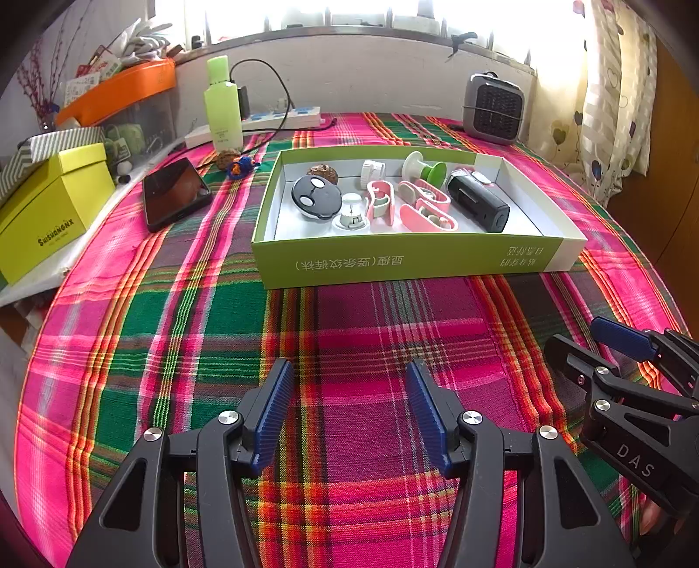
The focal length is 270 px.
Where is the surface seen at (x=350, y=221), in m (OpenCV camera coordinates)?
(0.001, -0.050, 0.172)

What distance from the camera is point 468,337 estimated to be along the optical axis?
0.454 ft

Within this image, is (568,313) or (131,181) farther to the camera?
(131,181)

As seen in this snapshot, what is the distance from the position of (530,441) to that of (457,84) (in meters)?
0.752

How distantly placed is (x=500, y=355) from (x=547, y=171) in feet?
1.390

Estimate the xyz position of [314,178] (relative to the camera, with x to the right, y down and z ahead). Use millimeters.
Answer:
(-27, -94, 197)

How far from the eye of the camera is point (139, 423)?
3.97 inches

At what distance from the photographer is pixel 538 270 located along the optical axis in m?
0.168

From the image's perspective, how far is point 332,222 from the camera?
179 millimetres

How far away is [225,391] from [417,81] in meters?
0.712

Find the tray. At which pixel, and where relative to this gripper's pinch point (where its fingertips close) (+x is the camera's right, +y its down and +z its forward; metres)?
(406, 260), offset (0.033, -0.055, 0.019)

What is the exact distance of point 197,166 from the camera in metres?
0.306

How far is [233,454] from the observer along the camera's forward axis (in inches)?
2.43

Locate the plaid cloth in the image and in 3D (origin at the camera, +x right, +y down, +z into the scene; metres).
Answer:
[350,332], at (0.000, 0.019, 0.141)

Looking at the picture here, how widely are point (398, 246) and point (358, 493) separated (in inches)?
4.78

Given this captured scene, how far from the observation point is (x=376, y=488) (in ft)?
0.300

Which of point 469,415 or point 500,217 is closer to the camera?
point 469,415

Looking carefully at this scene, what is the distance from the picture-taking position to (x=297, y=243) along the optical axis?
0.434ft

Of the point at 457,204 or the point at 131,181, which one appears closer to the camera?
the point at 457,204
